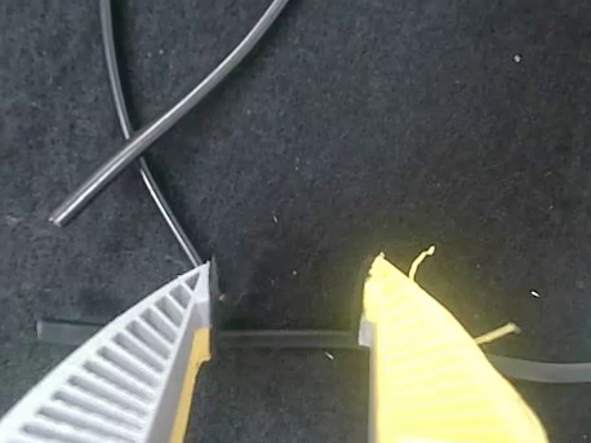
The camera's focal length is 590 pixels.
1. What's the depth to the surface at (75,314), in mm?
It's about 141 mm away.
2. Tell me the distance from the viewpoint to the surface at (192,12). Use mm.
Approximately 136 mm.
3. Say the depth of the surface at (404,78). Use mm.
The camera is 141 mm from the surface at (404,78).
4. Guess how far the surface at (4,18) is from the lens. Use mm.
I'd say 132 mm.
5. For the log: distance between the surface at (75,314) and the surface at (356,317), in mm?
~68 mm
6. Looking at this photo, what's the depth of the surface at (356,317), in mm?
Maybe 147 mm.
